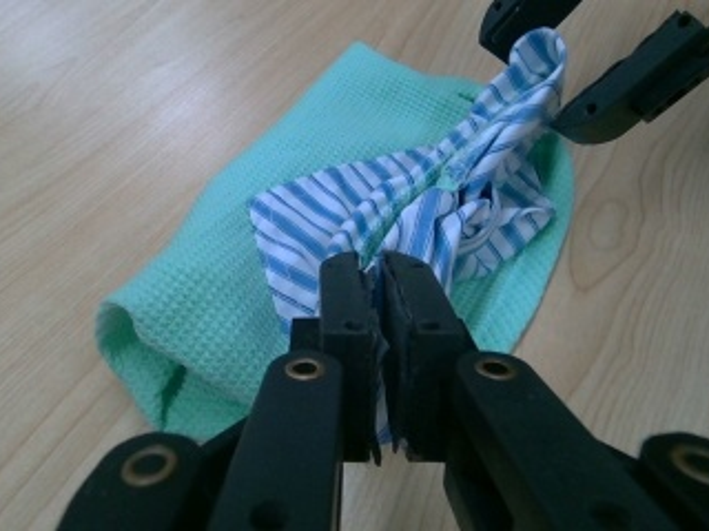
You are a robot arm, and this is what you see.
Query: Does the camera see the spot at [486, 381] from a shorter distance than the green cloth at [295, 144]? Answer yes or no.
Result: yes
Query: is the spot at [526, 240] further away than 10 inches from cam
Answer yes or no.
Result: no
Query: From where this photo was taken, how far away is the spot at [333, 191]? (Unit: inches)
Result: That's 6.9 inches.
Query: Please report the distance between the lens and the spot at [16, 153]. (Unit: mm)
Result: About 217 millimeters.
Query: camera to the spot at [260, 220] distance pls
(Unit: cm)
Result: About 16.5 centimeters.
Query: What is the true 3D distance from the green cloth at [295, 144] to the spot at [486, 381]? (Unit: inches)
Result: They're about 5.7 inches apart.
